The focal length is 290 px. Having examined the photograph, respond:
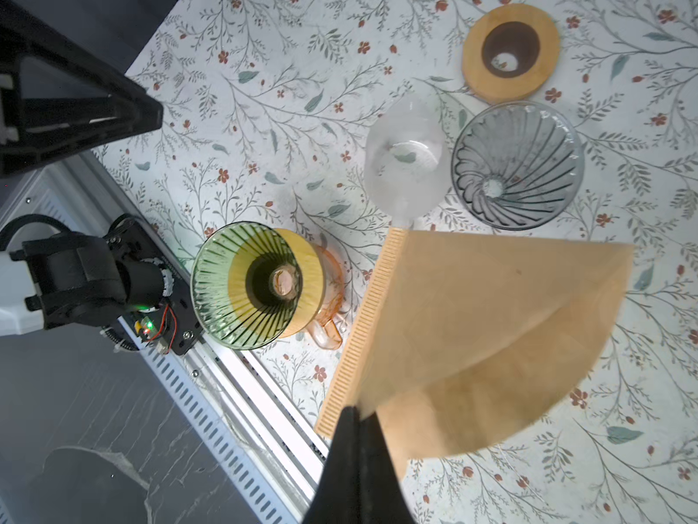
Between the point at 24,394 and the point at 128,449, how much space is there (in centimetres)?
21.5

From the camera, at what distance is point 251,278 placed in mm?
296

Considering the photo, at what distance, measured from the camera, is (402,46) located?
0.365 m

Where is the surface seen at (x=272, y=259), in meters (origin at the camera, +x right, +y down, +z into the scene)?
(-0.077, -0.003, 0.298)

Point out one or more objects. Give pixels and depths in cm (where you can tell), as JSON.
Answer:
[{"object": "brown paper coffee filter", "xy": [490, 326]}, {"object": "grey glass dripper", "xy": [518, 165]}, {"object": "wooden ring", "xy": [511, 53]}, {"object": "green ribbed glass dripper", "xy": [246, 283]}, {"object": "frosted jug", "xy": [404, 167], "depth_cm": 35.8}]

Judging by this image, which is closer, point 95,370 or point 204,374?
point 204,374

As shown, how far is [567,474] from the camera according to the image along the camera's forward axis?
307 mm

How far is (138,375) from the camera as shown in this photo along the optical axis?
1.442 feet

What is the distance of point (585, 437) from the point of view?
0.998 feet

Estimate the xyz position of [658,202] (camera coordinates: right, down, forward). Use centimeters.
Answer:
(32.7, -5.9, 29.4)

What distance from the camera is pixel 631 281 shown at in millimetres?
298

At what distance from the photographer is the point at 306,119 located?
394 mm

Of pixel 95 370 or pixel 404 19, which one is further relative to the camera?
pixel 95 370

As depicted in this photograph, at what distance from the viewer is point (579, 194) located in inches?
12.30

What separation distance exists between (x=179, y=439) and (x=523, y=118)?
551 millimetres

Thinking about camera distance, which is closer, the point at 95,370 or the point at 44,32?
the point at 44,32

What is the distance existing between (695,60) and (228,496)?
72.2 cm

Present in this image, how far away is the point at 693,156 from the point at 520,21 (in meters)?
0.224
